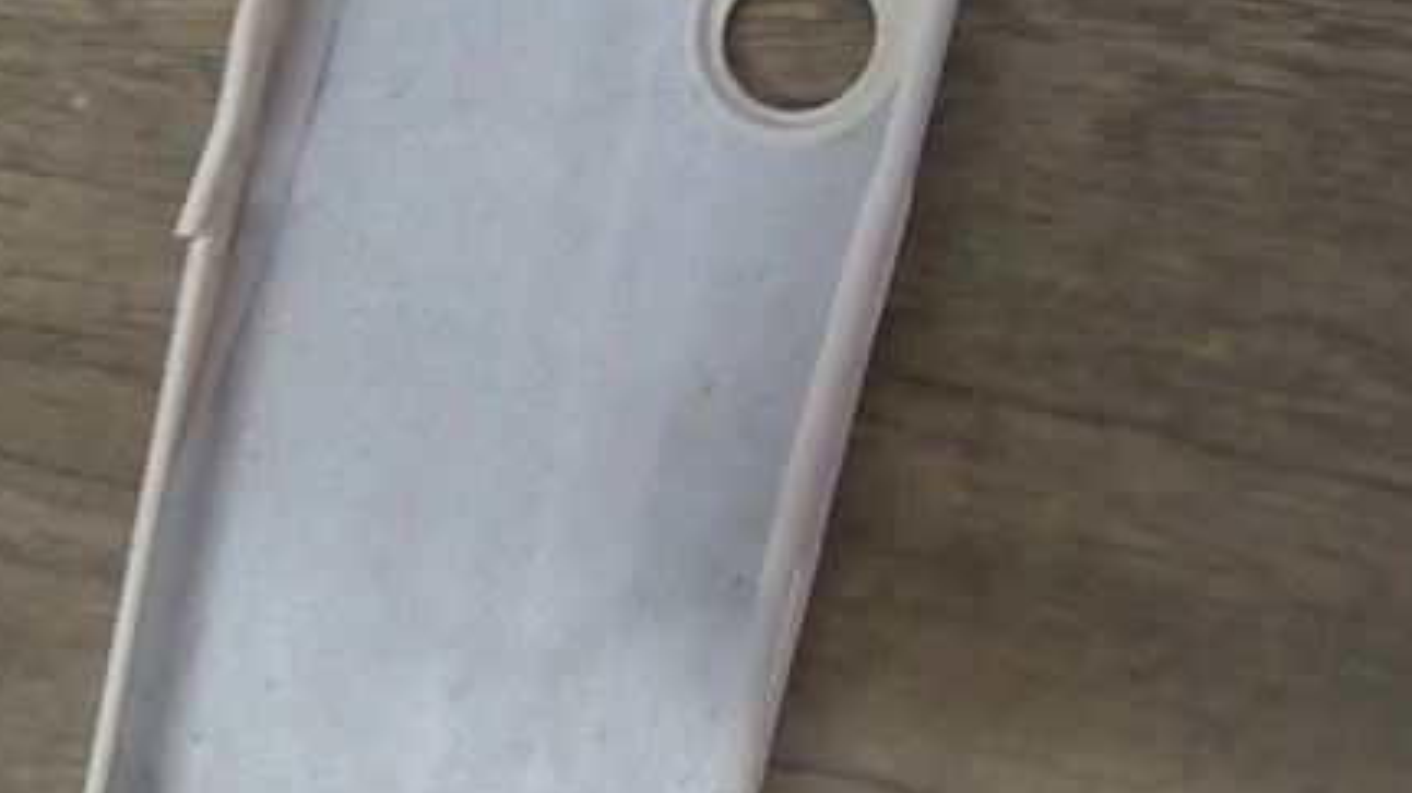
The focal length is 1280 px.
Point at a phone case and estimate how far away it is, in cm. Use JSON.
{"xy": [529, 306], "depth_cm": 14.5}
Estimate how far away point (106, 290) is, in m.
0.161
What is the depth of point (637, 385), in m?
0.142
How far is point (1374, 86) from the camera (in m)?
0.128
